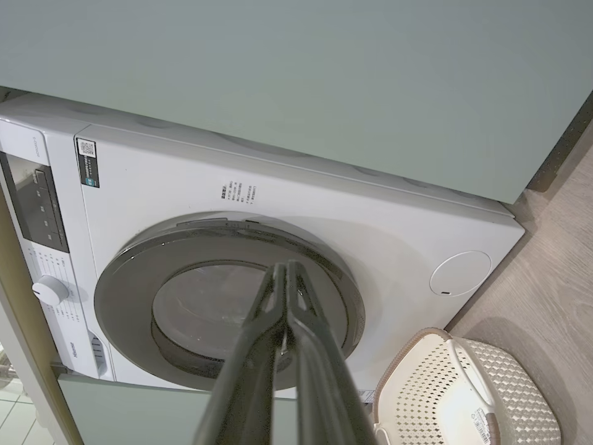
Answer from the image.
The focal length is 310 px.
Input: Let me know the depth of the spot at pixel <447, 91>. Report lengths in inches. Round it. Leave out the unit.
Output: 15
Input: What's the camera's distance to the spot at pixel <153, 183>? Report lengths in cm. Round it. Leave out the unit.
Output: 41
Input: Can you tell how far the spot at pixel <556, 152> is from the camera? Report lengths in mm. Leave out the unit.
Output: 468
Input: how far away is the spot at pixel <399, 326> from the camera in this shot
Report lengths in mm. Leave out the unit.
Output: 637
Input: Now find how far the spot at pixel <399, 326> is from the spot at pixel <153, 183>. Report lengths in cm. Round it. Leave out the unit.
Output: 54
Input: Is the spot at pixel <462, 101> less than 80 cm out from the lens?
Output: yes
